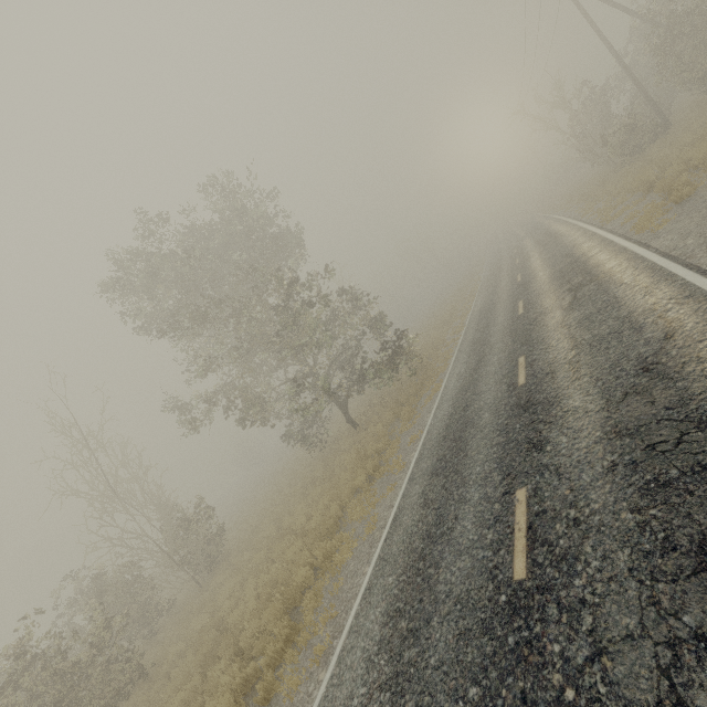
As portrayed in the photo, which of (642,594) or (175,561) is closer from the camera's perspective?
(642,594)

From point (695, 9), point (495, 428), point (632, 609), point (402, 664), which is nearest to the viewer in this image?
point (632, 609)

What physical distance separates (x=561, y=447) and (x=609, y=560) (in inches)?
82.8

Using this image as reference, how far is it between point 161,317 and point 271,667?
45.2ft

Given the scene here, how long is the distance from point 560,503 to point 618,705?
2.20 metres

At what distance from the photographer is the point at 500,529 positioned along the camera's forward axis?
16.7ft

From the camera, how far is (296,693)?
20.1ft

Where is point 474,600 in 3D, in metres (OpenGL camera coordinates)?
(1.53, -3.12, -4.46)

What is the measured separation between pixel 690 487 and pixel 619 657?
1.82 meters

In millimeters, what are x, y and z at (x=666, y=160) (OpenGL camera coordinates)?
(12867, 7920, -14523)

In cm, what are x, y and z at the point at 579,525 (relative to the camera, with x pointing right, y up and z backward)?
(267, -203, -418)

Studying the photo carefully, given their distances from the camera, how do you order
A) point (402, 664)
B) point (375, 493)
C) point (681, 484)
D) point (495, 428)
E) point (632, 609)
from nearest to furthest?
point (632, 609) → point (681, 484) → point (402, 664) → point (495, 428) → point (375, 493)

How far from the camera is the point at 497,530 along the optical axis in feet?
16.8

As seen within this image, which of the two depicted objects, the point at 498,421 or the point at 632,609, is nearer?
the point at 632,609

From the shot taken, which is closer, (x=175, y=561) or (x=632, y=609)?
(x=632, y=609)

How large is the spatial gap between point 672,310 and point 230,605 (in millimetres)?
14420

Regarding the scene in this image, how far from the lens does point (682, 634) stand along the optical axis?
2.74 meters

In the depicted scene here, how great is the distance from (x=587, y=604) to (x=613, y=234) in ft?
44.1

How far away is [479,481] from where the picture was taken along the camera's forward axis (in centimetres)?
648

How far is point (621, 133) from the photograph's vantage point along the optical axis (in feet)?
66.0

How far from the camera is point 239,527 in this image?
24.4 m
